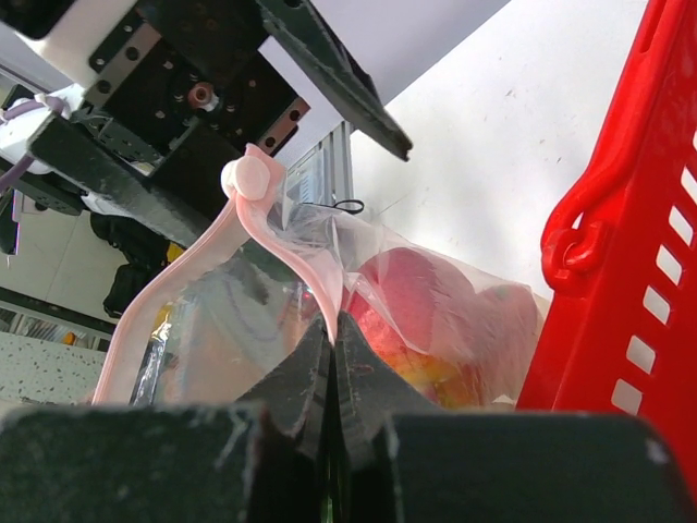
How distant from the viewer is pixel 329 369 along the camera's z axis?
10.1 centimetres

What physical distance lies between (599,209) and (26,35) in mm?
233

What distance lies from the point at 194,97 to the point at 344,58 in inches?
3.17

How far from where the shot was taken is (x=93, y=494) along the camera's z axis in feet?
0.09

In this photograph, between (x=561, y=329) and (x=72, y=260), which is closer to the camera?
(x=561, y=329)

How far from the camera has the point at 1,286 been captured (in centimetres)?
244.4

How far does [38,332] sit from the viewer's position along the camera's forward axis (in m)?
2.58

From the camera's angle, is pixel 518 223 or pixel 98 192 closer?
pixel 98 192

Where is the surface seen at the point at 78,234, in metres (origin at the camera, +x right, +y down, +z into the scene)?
(-1.570, -0.156, 2.648)

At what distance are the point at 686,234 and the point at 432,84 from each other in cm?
56.1

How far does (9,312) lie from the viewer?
2.52 m

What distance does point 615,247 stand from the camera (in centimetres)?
15.0

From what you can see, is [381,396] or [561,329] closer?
[381,396]

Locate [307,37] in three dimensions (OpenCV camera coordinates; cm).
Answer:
(-1.8, -9.5, 19.8)

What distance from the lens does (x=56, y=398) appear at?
232.8cm

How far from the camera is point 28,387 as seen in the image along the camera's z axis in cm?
229.5

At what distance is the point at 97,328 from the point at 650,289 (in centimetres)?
301.3

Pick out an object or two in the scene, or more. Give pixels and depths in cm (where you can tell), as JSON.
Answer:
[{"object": "zipper strip", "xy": [171, 283], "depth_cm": 17.6}, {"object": "slider", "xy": [246, 178]}]
